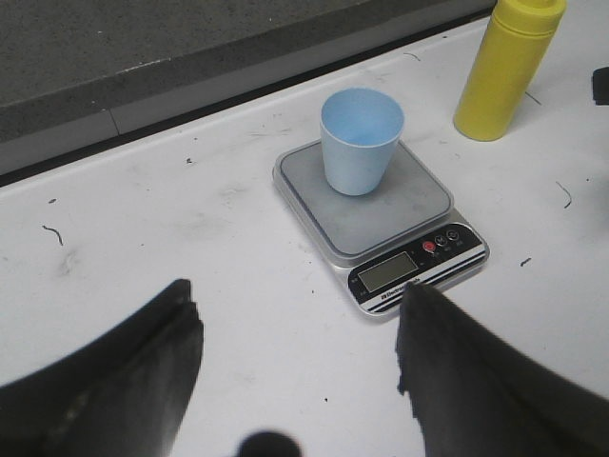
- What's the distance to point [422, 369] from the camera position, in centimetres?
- 10.2 centimetres.
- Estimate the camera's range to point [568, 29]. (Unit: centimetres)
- 71.5 centimetres.
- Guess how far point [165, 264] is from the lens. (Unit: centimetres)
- 45.4 centimetres.
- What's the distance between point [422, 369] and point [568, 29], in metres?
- 0.779 metres.
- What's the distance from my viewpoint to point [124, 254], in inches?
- 18.1 inches.
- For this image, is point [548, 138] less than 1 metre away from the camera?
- Yes.
